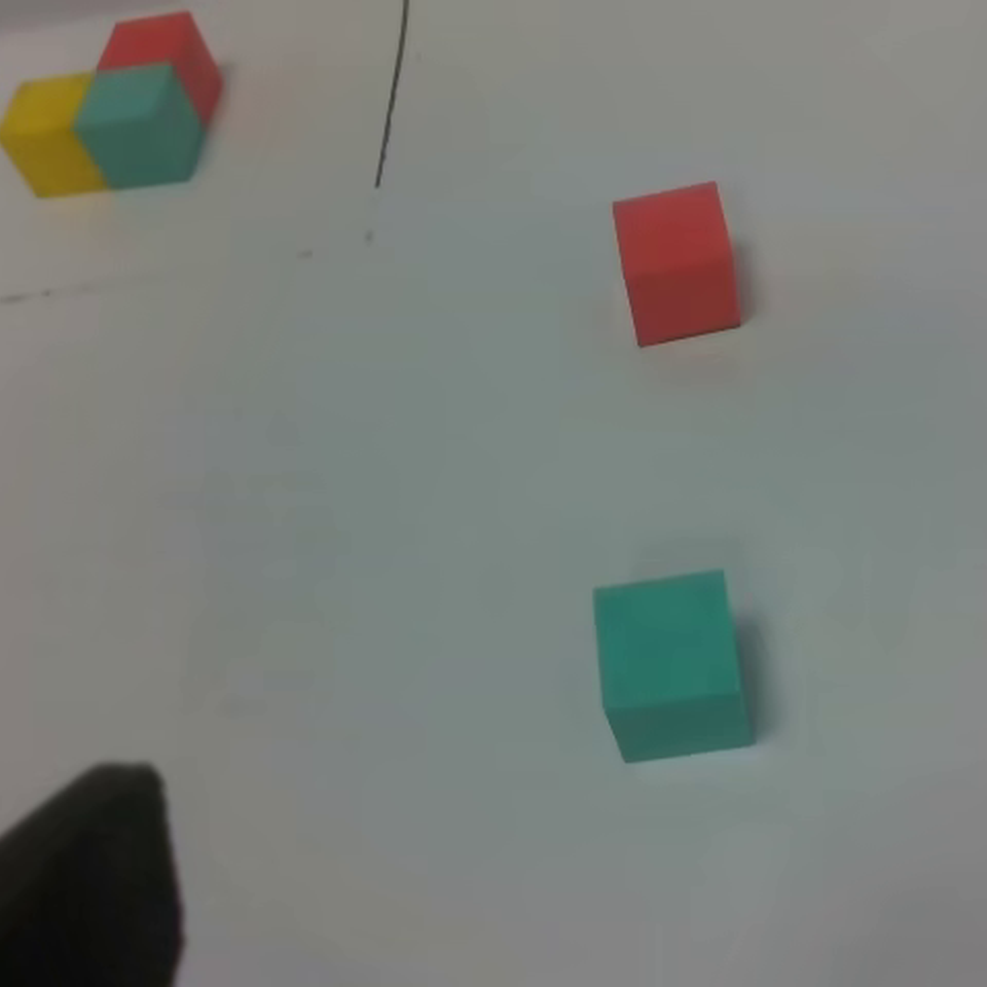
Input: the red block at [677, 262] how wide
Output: approx. 3.9 centimetres
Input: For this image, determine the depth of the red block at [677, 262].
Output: approx. 44.6 centimetres
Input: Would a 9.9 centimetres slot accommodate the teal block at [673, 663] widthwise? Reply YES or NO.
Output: YES
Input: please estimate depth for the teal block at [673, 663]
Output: approx. 34.9 centimetres
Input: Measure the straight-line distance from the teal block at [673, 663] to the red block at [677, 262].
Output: approx. 16.4 centimetres
